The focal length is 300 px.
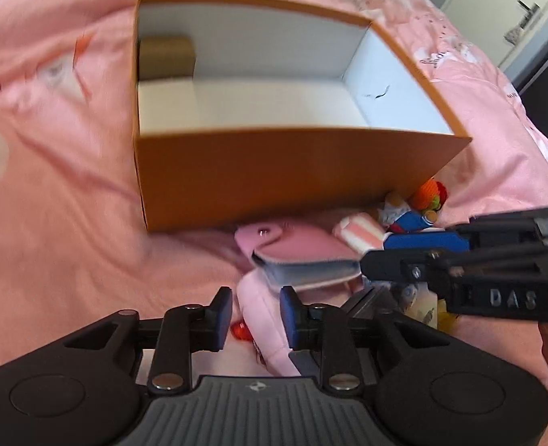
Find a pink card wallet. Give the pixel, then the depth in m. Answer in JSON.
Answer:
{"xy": [296, 253], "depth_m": 0.205}

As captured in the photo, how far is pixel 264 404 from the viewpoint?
53 millimetres

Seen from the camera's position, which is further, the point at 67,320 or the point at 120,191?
the point at 120,191

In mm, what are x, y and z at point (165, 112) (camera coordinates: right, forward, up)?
(-104, 264, 108)

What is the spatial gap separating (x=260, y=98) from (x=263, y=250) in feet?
0.727

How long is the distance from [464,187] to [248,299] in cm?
30.9

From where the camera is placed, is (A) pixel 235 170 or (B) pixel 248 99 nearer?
(A) pixel 235 170

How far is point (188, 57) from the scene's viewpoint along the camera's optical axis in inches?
10.50

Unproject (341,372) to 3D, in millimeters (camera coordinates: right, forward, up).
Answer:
(16, 64, -35)

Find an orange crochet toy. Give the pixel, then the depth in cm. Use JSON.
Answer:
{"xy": [433, 193], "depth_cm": 33.2}

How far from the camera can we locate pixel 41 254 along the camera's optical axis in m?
0.148

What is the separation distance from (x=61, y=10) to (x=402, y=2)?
114.1cm

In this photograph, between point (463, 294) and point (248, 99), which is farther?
point (248, 99)

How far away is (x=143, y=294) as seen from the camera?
0.650ft

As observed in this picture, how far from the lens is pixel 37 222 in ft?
0.549

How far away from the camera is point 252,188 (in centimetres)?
21.1

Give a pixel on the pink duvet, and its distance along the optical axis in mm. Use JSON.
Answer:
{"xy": [35, 154], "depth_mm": 202}

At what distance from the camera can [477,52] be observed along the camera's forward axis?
0.821 m

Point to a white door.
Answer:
(497, 5)

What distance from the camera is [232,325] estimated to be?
213 mm

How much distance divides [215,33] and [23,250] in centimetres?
29.5

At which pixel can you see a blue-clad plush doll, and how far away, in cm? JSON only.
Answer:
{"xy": [413, 219], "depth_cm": 29.4}

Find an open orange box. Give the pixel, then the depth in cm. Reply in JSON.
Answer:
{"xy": [276, 179], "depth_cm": 20.9}
